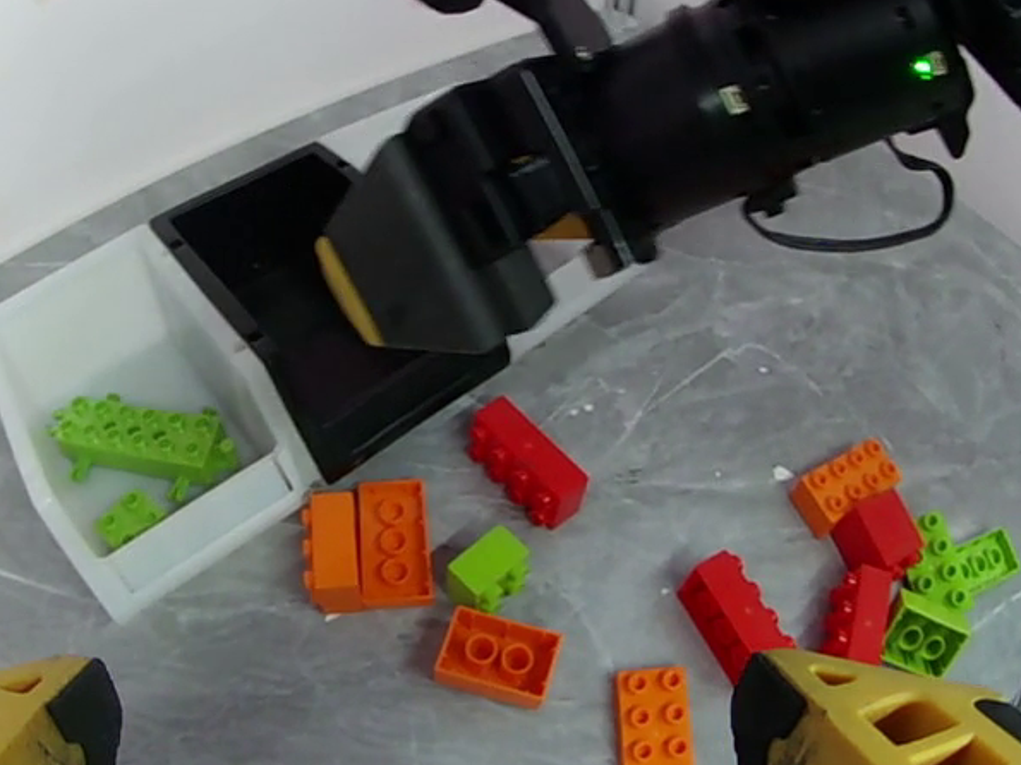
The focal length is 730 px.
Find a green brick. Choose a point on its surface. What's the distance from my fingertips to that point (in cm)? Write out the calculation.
Where the fingertips would meet: at (446, 702), depth ≈ 9.0 cm
Green brick: at (489, 572), depth ≈ 30.2 cm
Forward = object depth - fingertip depth = 30.2 - 9.0 = 21.2 cm
Right of the fingertips ≈ 2.4 cm
Down from the fingertips ≈ 4.8 cm
Straight-line distance = √(forward² + right² + down²) = √(21.2² + 2.4² + 4.8²) = 21.9 cm
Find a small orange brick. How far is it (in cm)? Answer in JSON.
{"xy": [862, 474], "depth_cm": 33.9}
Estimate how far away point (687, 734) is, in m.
0.265
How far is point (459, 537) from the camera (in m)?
0.347
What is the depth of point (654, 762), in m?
0.258
